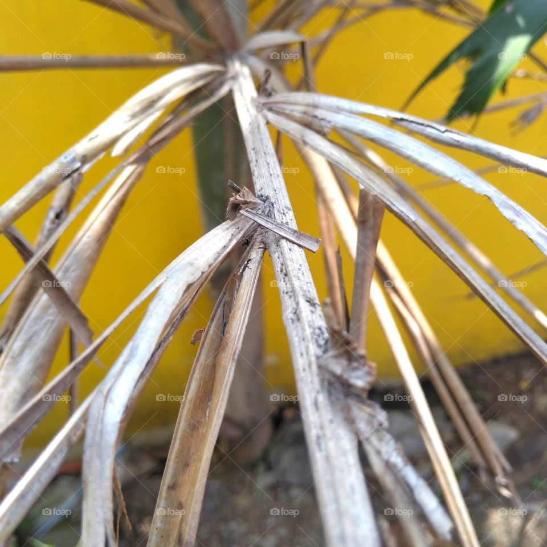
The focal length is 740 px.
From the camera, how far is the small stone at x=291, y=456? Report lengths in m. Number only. 1.061
